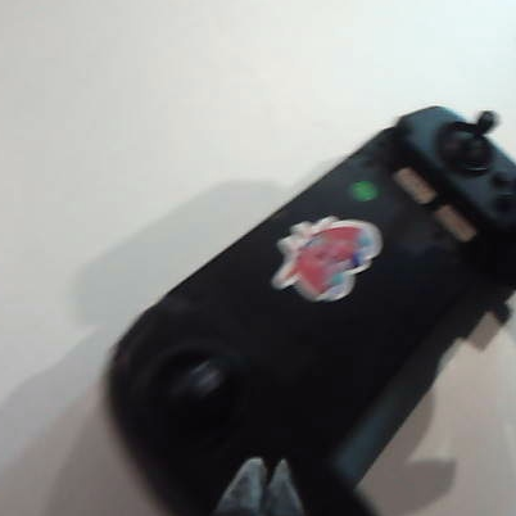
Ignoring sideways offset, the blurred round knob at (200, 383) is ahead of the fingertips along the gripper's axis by 7.6 cm.
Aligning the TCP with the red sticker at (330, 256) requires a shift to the right.
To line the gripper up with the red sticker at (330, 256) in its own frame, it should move 1.1 cm to the right and 3.6 cm down.
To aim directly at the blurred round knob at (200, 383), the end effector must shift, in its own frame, down.
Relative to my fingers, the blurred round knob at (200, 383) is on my left.
